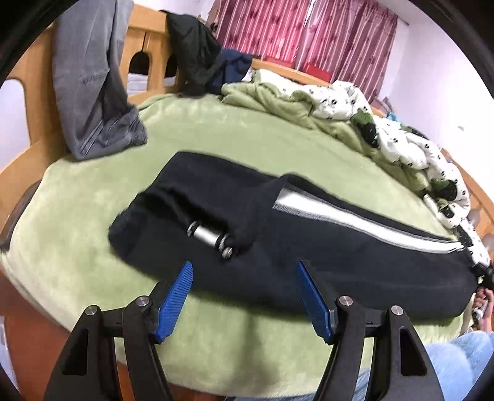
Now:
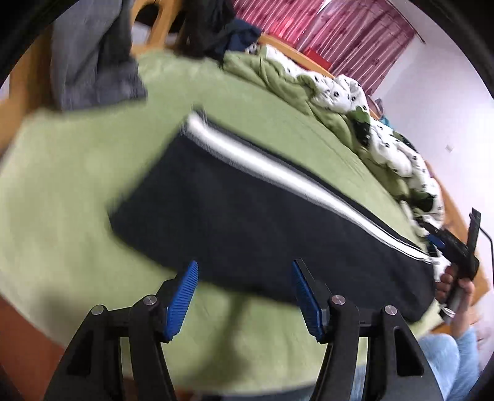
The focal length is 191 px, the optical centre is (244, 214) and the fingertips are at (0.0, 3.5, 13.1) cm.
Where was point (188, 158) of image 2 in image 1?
[177, 184]
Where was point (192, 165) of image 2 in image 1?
[180, 189]
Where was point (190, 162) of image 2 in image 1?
[179, 187]
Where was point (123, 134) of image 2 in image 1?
[126, 171]
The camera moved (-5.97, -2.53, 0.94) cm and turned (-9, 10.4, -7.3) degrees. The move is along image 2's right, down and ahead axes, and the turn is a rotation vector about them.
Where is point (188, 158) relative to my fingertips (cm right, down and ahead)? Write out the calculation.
In image 1: (177, 184)
Lens distortion: small
Without the rotation = (177, 184) rotated by (9, -10.4, 7.3) degrees = (138, 136)
Shift in x = 138 - 188 = -50 px
Pixels from centre = 138 - 244 = -106 px
Depth = (focal length * move right - pixels from centre * move ahead) / shift = (191 * (-5.97) - (-106) * 0.94) / (-50) = (-1140.27 - (-99.64)) / (-50) = -1040.63 / (-50) = 20.8 cm
Right of the camera ≈ -6.4 cm
Down from the camera ≈ -6.5 cm
Offset = (right, down, depth) - fingertips = (-6.4, -6.5, 20.8) - (0.0, 3.5, 13.1) = (-6.4, -10.0, 7.7) cm
Would the fingertips close on that exact spot? no
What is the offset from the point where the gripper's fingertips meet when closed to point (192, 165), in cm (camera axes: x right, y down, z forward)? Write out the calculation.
In image 1: (180, 189)
Lens distortion: small
Without the rotation = (180, 189) rotated by (9, -10.4, 7.3) degrees = (141, 143)
Shift in x = 141 - 192 = -51 px
Pixels from centre = 141 - 244 = -103 px
Depth = (focal length * move right - pixels from centre * move ahead) / shift = (191 * (-5.97) - (-103) * 0.94) / (-51) = (-1140.27 - (-96.82)) / (-51) = -1043.45 / (-51) = 20.5 cm
Right of the camera ≈ -5.8 cm
Down from the camera ≈ -5.5 cm
Offset = (right, down, depth) - fingertips = (-5.8, -5.5, 20.5) - (0.0, 3.5, 13.1) = (-5.8, -9.0, 7.4) cm
Would the fingertips close on that exact spot? no
